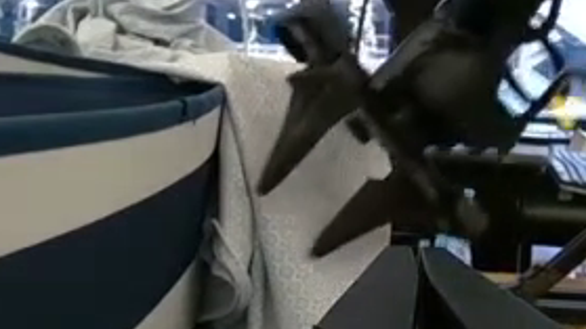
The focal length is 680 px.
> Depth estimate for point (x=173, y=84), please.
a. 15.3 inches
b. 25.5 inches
a
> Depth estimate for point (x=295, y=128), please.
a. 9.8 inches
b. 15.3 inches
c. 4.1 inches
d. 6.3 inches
b
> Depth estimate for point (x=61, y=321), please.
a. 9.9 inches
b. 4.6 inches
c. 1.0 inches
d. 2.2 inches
a
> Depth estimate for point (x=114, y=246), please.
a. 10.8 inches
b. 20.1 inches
a
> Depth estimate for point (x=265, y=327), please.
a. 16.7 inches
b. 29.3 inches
a
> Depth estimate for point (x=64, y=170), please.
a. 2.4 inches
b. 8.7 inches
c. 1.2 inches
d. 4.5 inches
b
